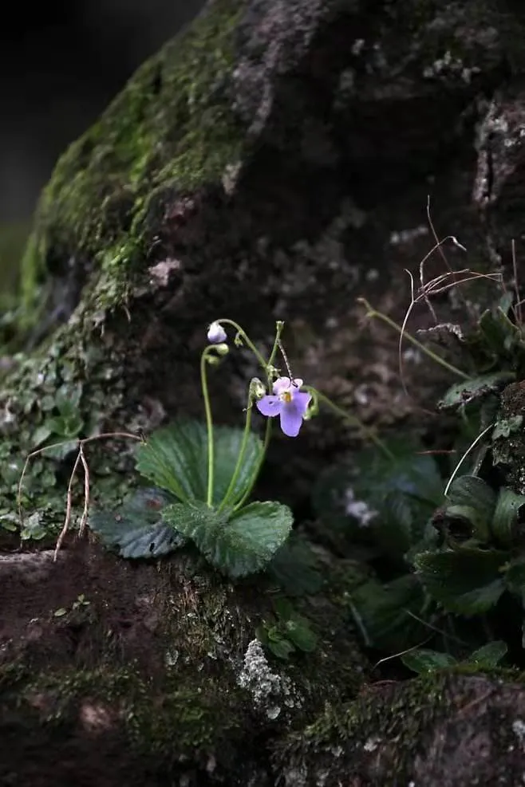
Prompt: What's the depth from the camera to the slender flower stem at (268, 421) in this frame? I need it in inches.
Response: 25

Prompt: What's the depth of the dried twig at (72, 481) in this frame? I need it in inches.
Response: 25

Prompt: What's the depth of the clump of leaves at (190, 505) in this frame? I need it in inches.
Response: 25

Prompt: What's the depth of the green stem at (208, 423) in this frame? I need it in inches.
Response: 25

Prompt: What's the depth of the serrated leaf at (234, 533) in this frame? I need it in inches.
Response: 24

